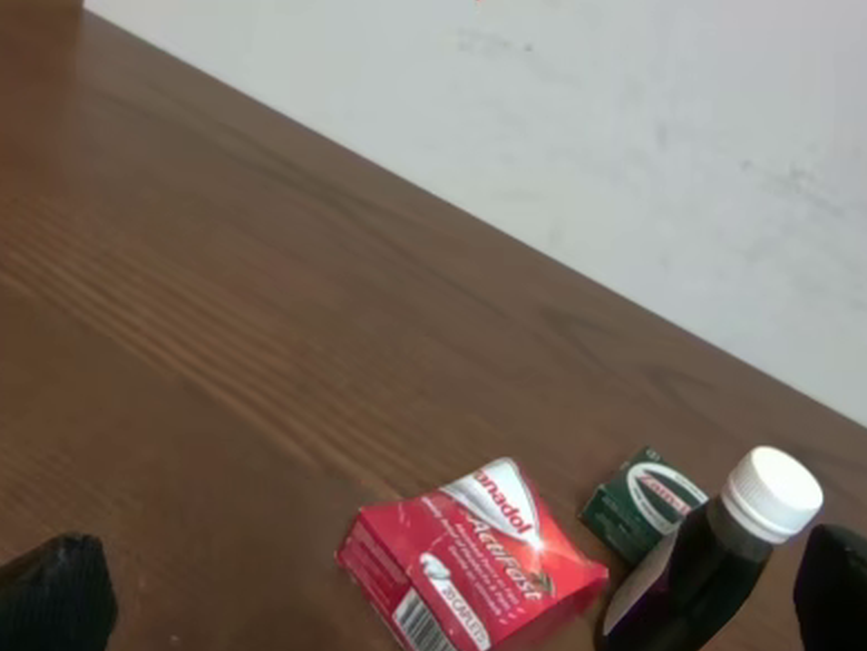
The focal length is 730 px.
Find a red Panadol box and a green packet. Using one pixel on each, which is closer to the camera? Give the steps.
Red Panadol box: pixel (460, 556), depth ≈ 27.2 cm
Green packet: pixel (647, 498), depth ≈ 36.3 cm
Depths: 27.2 < 36.3
Closer to the camera: red Panadol box
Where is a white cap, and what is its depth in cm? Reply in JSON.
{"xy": [772, 496], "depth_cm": 25.6}
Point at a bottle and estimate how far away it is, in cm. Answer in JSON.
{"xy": [687, 587], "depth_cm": 27.4}
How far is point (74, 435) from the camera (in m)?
0.30
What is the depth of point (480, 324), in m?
0.50
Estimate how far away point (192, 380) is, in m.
0.35
